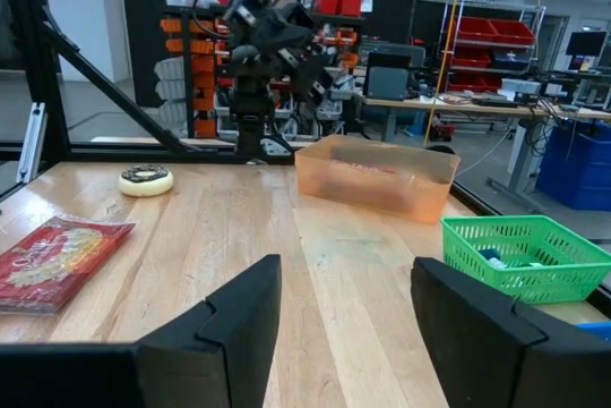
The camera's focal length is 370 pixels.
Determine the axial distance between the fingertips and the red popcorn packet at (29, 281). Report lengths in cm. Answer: 20.5
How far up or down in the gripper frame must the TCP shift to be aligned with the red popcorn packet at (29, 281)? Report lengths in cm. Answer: 13.6 down
